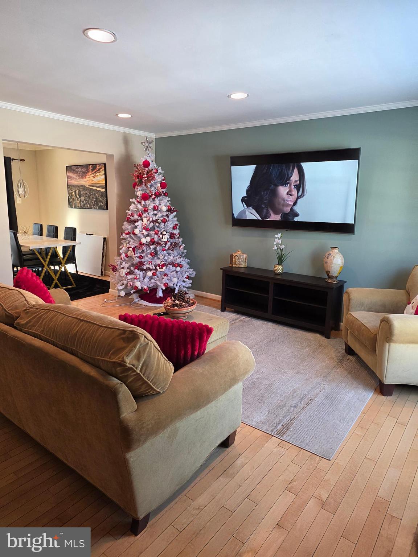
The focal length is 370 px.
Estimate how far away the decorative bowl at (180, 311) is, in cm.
317.5
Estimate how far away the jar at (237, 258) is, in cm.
488.4
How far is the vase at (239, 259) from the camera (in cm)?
488.4
